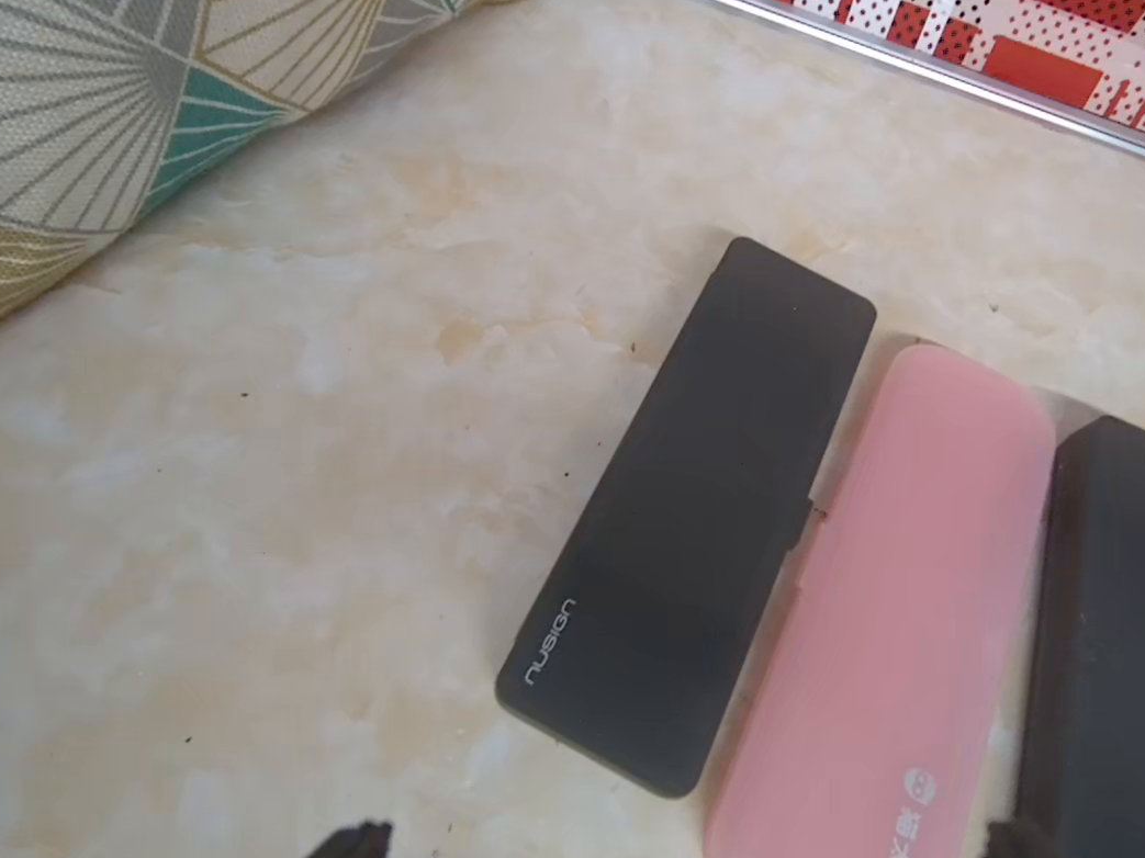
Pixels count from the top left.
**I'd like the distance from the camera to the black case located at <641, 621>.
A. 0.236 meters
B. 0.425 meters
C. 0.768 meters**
A. 0.236 meters

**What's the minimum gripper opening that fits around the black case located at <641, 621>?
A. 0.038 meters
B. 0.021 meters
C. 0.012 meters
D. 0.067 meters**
D. 0.067 meters

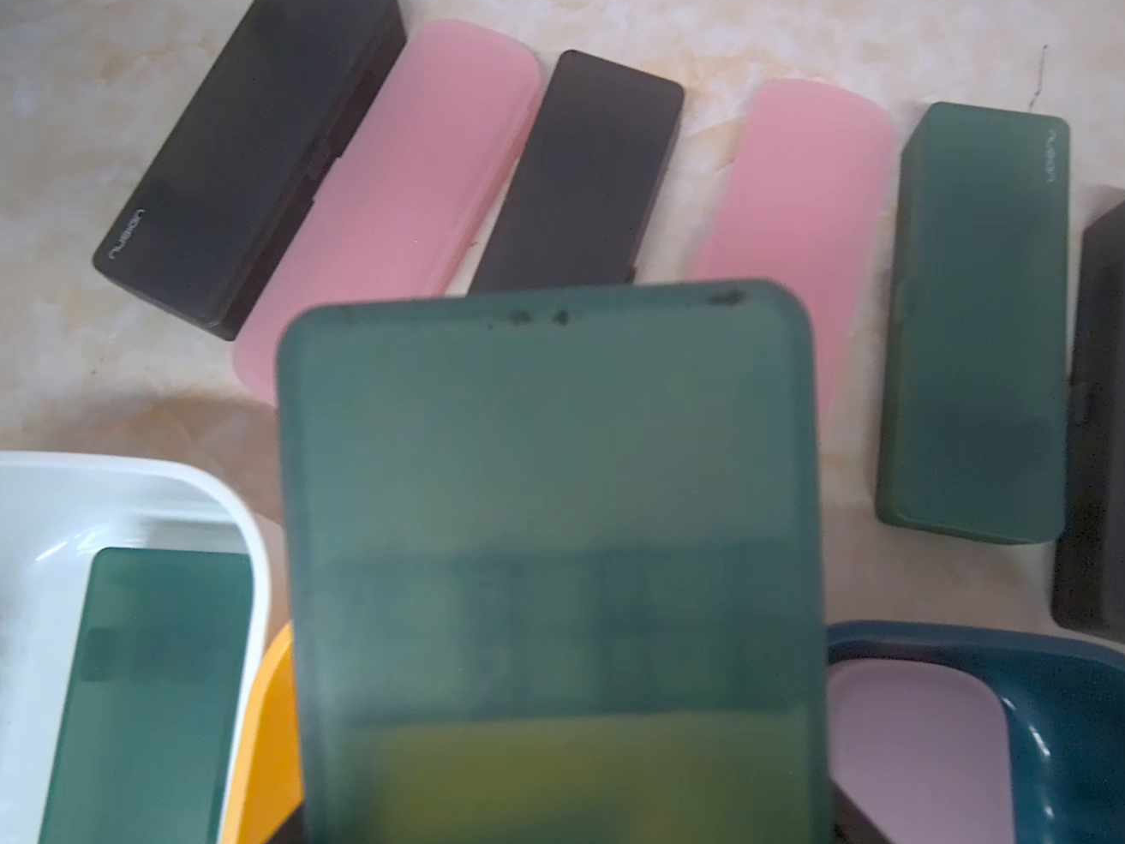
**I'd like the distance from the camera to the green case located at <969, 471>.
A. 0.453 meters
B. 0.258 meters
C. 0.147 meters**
B. 0.258 meters

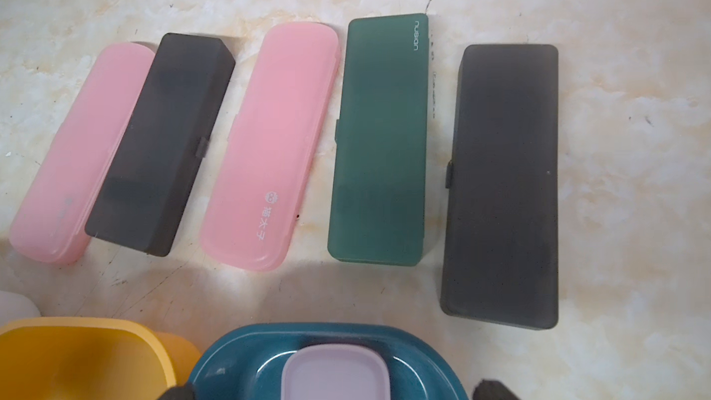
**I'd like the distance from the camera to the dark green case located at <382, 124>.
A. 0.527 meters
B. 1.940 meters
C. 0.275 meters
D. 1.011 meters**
C. 0.275 meters

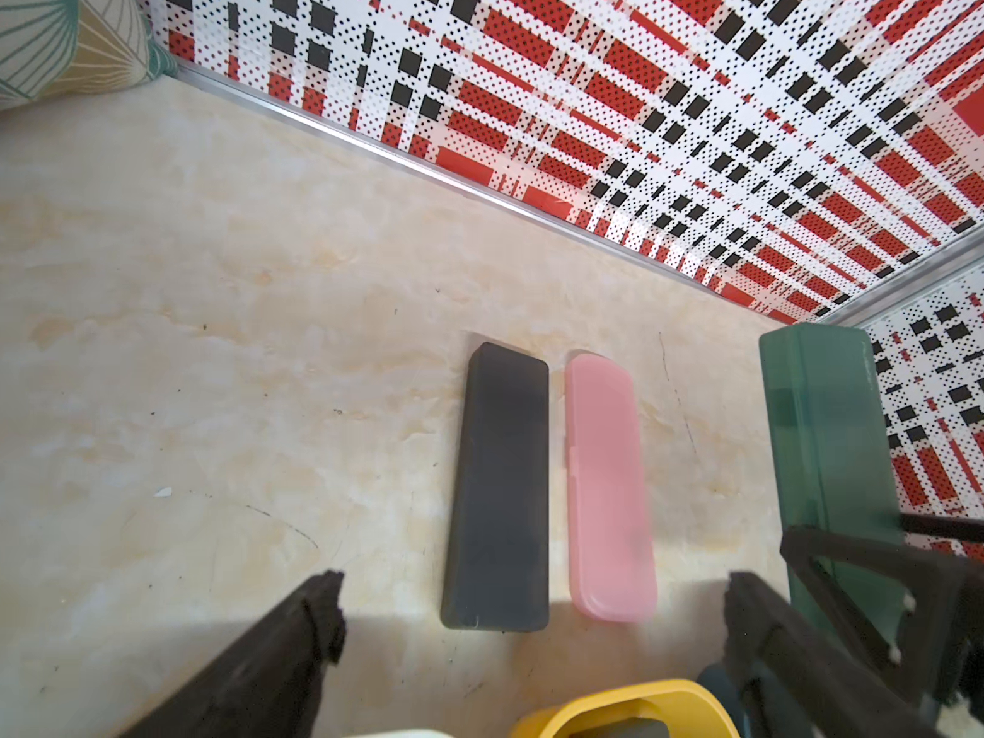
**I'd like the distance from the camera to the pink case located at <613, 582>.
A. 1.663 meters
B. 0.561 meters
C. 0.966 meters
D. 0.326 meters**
D. 0.326 meters

